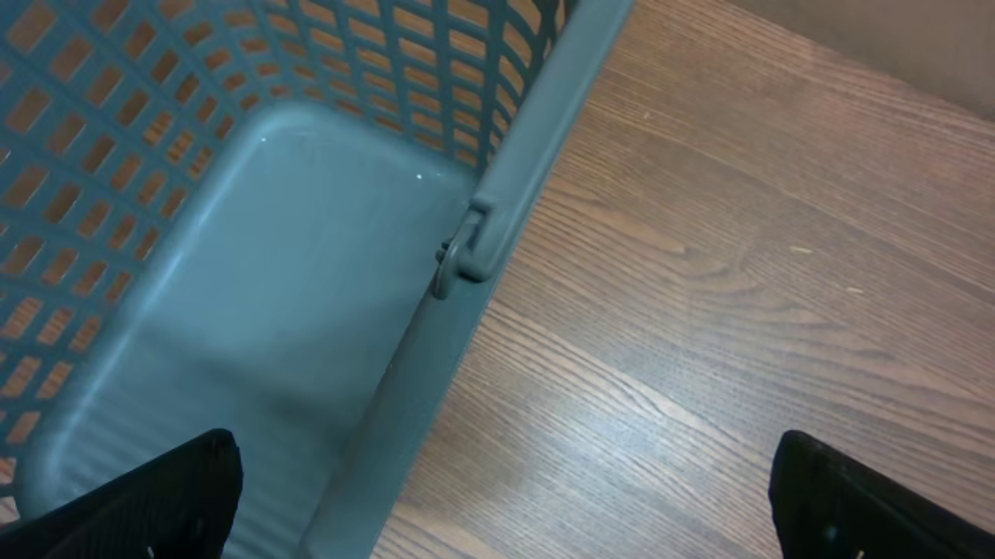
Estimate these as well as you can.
What's the depth of the basket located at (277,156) in this frame?

16.5 inches

In which lateral direction, left or right, does the basket sit relative to the gripper?

Left

